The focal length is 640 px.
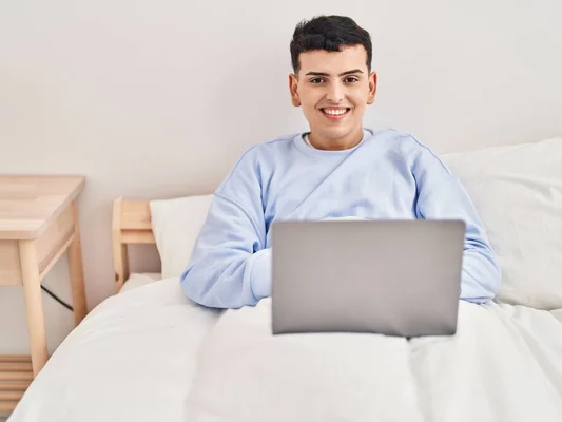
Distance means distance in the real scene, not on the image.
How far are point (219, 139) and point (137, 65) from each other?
27cm

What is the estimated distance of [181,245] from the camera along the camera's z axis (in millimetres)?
1550

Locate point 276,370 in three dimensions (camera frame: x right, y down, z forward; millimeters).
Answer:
(-6, 234, 937)

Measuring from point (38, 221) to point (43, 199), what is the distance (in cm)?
15

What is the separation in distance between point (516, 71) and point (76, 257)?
3.99ft

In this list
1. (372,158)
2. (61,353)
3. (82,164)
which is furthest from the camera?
(82,164)

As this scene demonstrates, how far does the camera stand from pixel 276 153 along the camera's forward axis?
1.41 metres

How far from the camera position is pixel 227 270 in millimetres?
1233

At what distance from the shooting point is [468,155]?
152 centimetres

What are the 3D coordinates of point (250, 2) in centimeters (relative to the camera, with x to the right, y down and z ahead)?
(-7, -50, 153)

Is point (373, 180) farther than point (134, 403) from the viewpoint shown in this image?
Yes

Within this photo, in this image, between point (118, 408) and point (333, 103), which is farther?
point (333, 103)

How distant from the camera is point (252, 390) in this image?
0.92 meters

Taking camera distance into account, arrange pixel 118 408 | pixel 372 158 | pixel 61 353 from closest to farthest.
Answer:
pixel 118 408
pixel 61 353
pixel 372 158

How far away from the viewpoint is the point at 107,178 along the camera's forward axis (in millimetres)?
1655

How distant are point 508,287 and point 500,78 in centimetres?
54

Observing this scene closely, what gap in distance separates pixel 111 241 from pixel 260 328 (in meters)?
0.80

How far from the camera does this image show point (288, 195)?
1359 mm

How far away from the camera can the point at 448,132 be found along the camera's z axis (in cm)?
163

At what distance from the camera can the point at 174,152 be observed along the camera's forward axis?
64.6 inches

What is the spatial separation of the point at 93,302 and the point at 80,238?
19 centimetres

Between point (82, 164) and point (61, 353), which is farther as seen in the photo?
point (82, 164)

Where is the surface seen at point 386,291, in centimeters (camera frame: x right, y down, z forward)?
(15, 12, 94)
